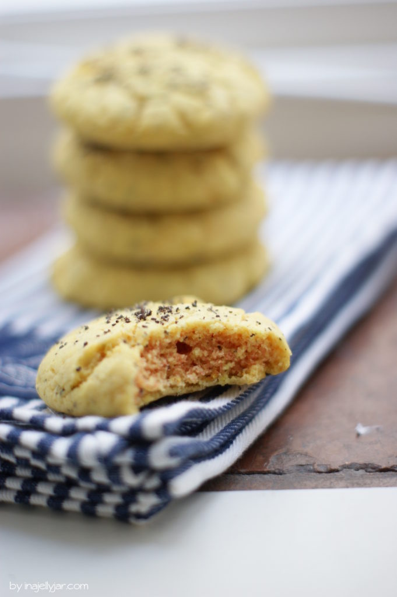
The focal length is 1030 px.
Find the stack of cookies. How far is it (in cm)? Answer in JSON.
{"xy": [161, 174], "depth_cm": 30.8}
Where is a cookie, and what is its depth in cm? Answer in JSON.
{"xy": [158, 355], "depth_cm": 24.8}
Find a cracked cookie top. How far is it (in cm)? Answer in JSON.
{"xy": [160, 94], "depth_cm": 30.5}
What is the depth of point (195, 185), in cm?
30.9
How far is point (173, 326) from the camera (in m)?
0.249
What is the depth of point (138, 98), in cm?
30.5
